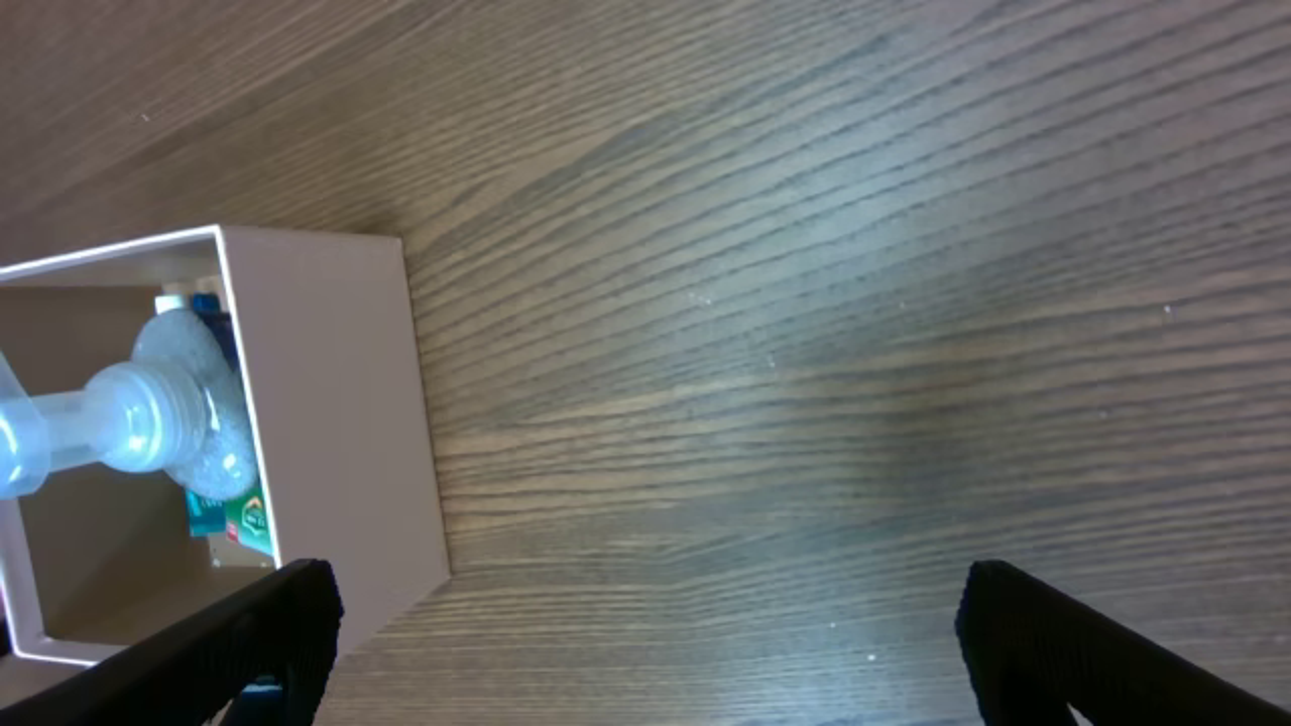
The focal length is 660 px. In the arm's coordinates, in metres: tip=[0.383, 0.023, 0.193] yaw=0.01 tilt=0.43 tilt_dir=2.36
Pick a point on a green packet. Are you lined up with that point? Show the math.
Green packet: pixel (253, 537)
Spot straight below the gripper: (783, 386)
Error right in the image ≈ -0.279 m
Error up in the image ≈ -0.096 m
Image right, in the arm's axes = (cos(yaw), sin(yaw)) = (cos(0.01), sin(0.01)) = (1.000, 0.010)
Image up, in the arm's axes = (-sin(yaw), cos(yaw)) = (-0.010, 1.000)
Move = error right × image right + error up × image up = -0.279 × (1.000, 0.010) + (-0.096) × (-0.010, 1.000) = (-0.278, -0.099) m
Target = tip + move = (0.383, 0.023) + (-0.278, -0.099) = (0.105, -0.076) m
Distance to move = √((-0.278)² + (-0.099)²) = 0.295 m
Lined up (within 0.02 m)? 0.295 ≥ 0.02, so no
